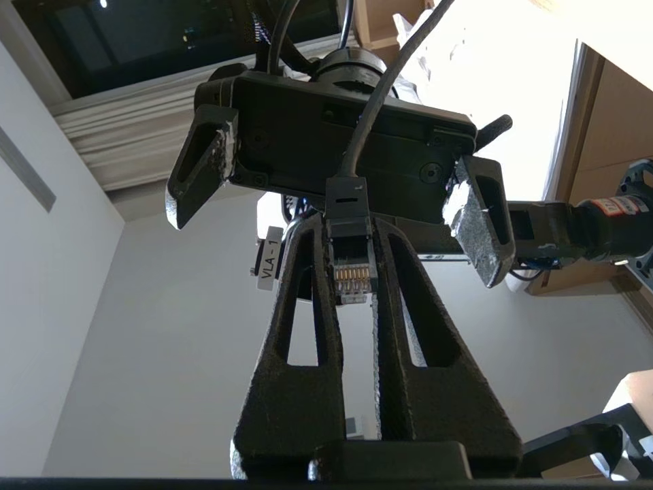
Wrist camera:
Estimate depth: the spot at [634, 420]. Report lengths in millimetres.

304mm

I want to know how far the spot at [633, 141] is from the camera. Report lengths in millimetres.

1326mm

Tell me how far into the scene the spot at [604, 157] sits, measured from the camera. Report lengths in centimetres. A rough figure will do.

135cm

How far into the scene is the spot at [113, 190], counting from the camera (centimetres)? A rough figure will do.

342cm

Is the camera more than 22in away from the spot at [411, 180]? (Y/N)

N

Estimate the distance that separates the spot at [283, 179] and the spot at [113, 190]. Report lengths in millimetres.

3614mm

